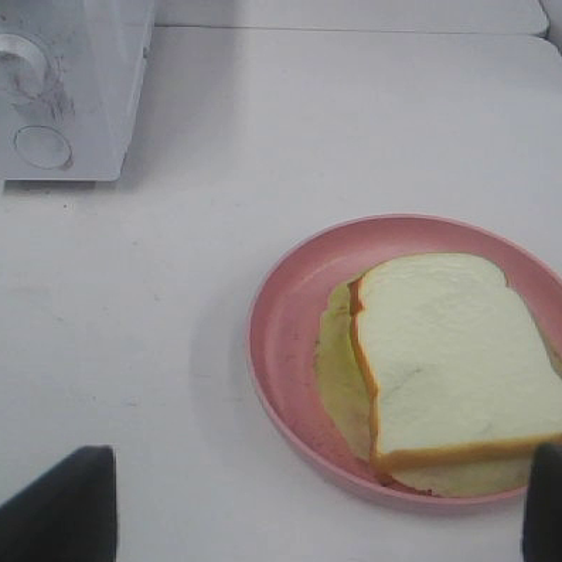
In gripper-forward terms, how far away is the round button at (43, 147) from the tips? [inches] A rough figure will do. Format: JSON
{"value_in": 15}
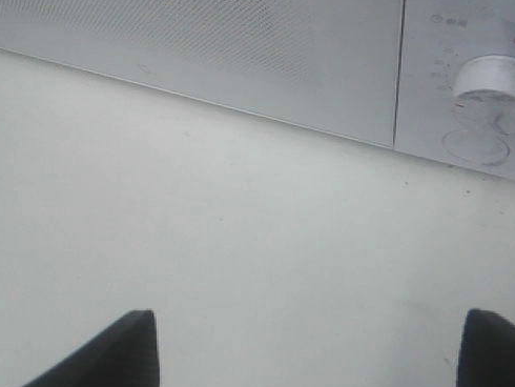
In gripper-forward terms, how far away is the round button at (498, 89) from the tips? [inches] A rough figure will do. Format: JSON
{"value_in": 5}
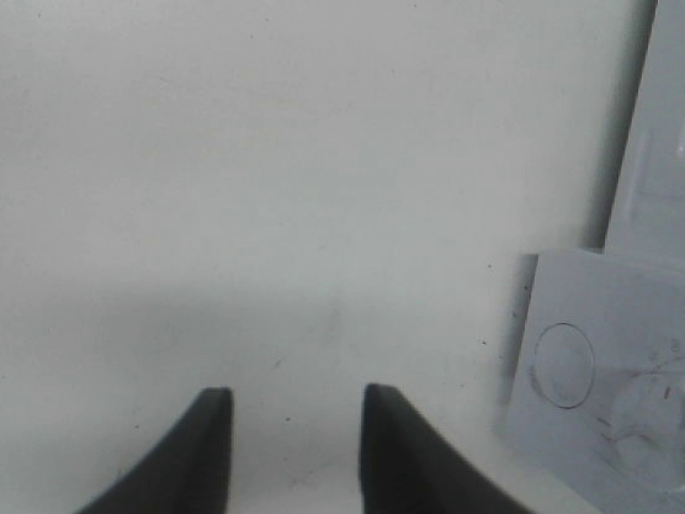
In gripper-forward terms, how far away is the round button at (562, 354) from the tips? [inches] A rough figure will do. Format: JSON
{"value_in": 5}
